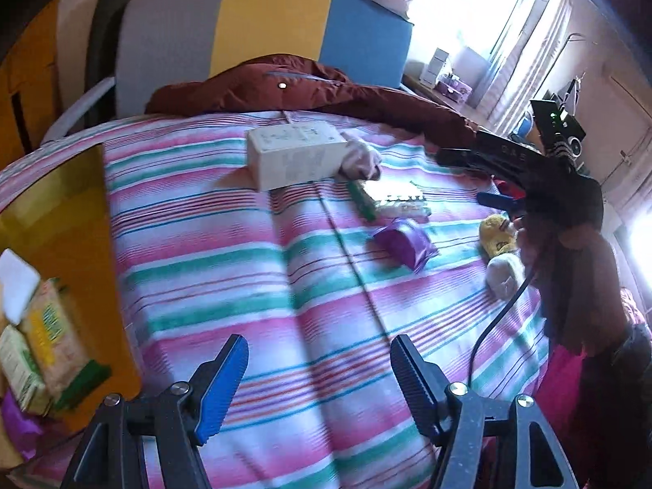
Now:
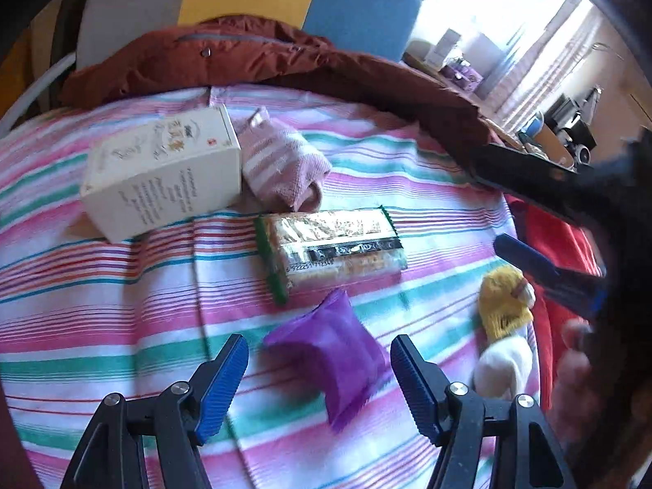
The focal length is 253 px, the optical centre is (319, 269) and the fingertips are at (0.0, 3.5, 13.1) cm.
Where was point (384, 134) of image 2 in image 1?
[403, 143]
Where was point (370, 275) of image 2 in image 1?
[413, 215]
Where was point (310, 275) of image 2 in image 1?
[385, 209]
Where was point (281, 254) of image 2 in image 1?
[369, 196]
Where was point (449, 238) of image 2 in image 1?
[455, 204]
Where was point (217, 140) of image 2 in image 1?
[333, 137]
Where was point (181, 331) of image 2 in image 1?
[323, 231]
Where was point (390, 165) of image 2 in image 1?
[410, 162]
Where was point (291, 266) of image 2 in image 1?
[376, 202]
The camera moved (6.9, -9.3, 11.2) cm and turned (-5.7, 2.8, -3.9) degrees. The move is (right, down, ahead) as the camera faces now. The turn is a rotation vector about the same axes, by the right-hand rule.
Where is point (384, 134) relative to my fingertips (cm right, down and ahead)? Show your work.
Same point in image 1: (403, 143)
Lens distortion: too large to triangulate
Estimated depth ≈ 27.7 cm
Right of the camera ≈ 8.2 cm
Down from the camera ≈ -16.9 cm
From the fingertips = (right, down, depth) - fingertips = (8.2, -16.9, 27.7) - (0.0, 3.5, 13.1) = (8.2, -20.4, 14.6) cm
Between the fingers? no
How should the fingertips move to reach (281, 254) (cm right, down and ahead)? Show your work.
Same point in image 1: (369, 196)
Lens distortion: small
Corrected for the turn = (369, 196) rotated by (5.7, -2.8, 3.9) degrees = (364, 172)
Shift in x = 364 - 281 = 83 px
Pixels from centre = 364 - 319 = 45 px
Depth = (focal length · move right - pixels from centre · move ahead) / shift = (253 · 6.9 - 45 · 11.2) / 83 = (1745.7 - 504) / 83 = 1241.7 / 83 = 15.0 cm
Right of the camera = (x - centre x) · depth / focal length = (281 - 319) · 15.0 / 253 = -2.3 cm
Down from the camera = (y - centre y) · depth / focal length = (254 - 269) · 15.0 / 253 = -0.9 cm
From the fingertips = (right, down, depth) - fingertips = (-2.3, -0.9, 15.0) - (0.0, 3.5, 13.1) = (-2.3, -4.4, 1.9) cm
Between the fingers? no
